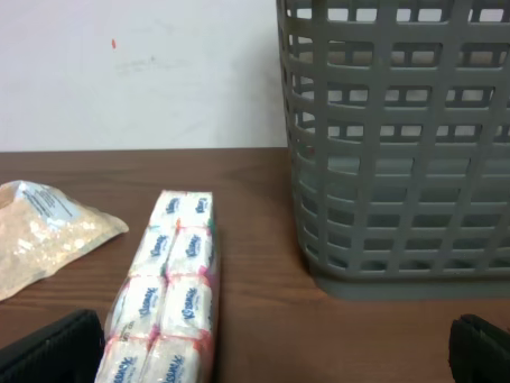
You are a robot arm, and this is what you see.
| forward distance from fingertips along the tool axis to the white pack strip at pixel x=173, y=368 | 66mm |
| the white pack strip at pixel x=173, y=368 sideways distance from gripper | left 55mm |
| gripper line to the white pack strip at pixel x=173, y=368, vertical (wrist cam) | down 95mm |
